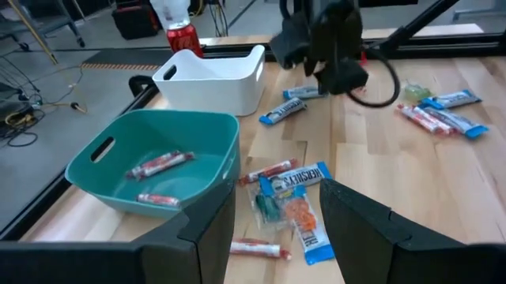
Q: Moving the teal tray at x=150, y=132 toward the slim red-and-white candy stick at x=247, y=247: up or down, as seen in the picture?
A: Down
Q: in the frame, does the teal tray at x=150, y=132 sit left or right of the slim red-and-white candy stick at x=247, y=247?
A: Left
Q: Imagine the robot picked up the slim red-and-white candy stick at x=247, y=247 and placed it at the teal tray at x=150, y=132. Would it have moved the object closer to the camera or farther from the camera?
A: Farther
